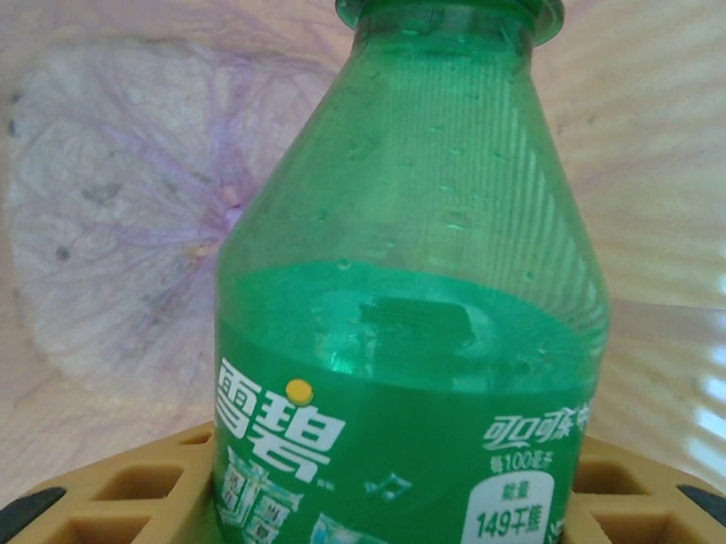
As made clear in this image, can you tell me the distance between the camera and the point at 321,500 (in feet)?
0.173

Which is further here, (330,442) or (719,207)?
(719,207)

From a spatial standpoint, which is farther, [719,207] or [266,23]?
[719,207]

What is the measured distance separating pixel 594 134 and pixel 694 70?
0.239 ft

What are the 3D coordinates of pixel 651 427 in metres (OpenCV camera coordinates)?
(0.204, 0.108, 0.307)

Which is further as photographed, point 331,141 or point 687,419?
point 687,419

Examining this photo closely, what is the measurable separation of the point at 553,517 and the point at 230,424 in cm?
4.2

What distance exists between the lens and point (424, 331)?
0.166 ft

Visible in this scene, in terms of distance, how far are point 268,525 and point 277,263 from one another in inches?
1.29

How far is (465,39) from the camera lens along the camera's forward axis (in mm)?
63

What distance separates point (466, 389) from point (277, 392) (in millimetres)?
22

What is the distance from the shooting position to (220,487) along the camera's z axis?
60mm

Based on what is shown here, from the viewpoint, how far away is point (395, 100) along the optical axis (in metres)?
0.061

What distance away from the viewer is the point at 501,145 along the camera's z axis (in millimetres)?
60

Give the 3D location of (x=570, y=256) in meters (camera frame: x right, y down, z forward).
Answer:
(0.029, -0.002, 0.061)

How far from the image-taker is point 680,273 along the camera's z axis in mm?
290

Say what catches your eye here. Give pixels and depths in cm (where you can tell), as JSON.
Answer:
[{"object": "thin purple liner bag", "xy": [125, 215]}, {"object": "green plastic bottle", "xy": [410, 339], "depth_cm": 5.1}]

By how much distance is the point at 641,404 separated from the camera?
0.993ft
